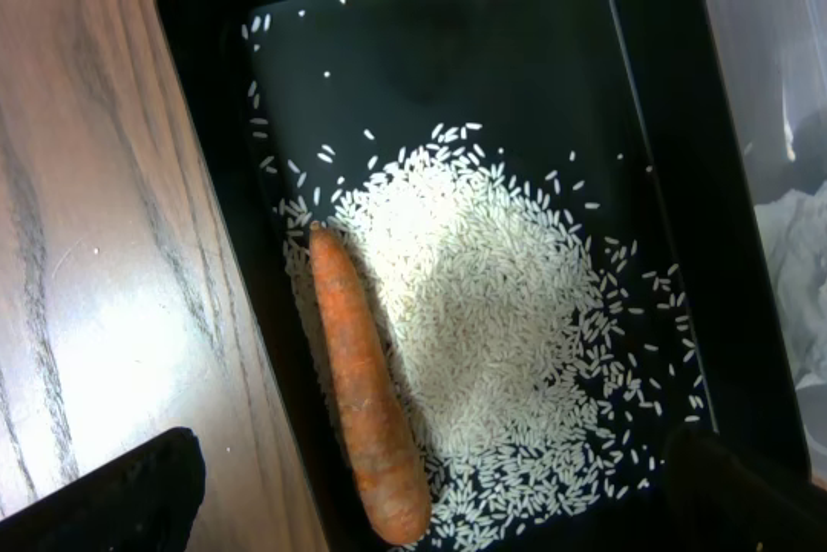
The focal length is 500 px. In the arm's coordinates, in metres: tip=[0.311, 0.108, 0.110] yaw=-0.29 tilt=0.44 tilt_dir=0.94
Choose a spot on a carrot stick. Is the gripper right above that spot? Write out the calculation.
Carrot stick: at (389, 476)
Where the gripper would land: (386, 350)
Gap right in the picture: about 0.001 m
Gap up in the picture: about -0.046 m
Picture right, in the arm's axes = (cos(yaw), sin(yaw)) = (cos(-0.29), sin(-0.29)) = (0.958, -0.286)
Picture up, in the arm's axes = (-sin(yaw), cos(yaw)) = (0.286, 0.958)
Move = gap right * picture right + gap up * picture up = 0.001 * (0.958, -0.286) + (-0.046) * (0.286, 0.958) = (-0.012, -0.044) m
Goal = tip + move = (0.311, 0.108) + (-0.012, -0.044) = (0.299, 0.064) m
Length of the move = sqrt((-0.012)^2 + (-0.044)^2) = 0.046 m
Lined up (within 0.02 m)? 0.046 >= 0.02, so no
